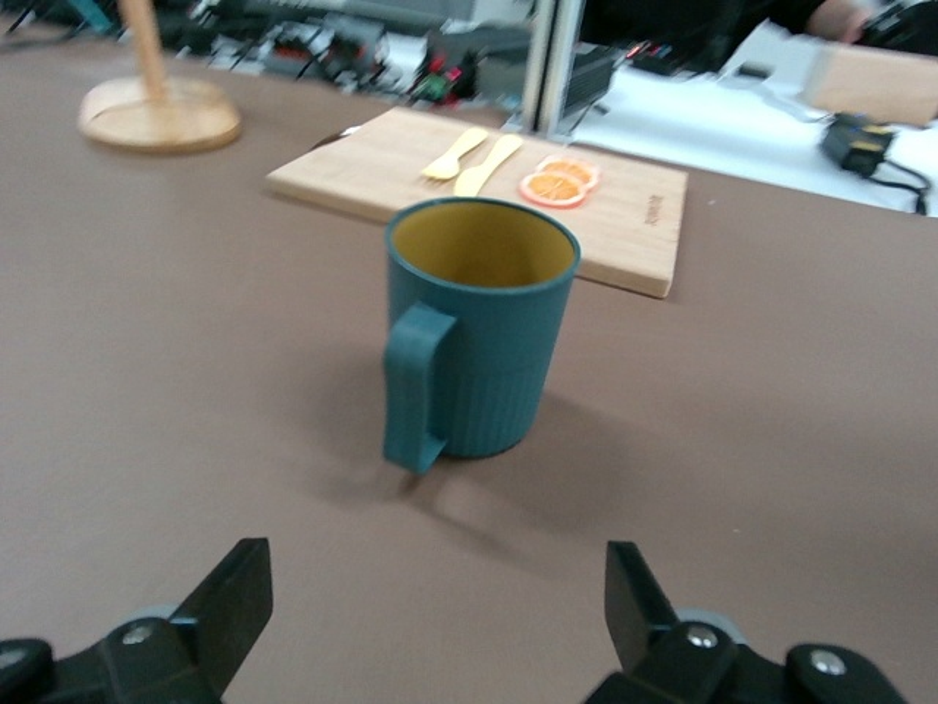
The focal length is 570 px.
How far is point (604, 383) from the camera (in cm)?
32.5
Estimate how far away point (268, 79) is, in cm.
74.3
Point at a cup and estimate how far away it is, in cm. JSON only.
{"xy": [478, 330], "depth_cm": 21.8}
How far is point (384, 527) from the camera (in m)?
0.235
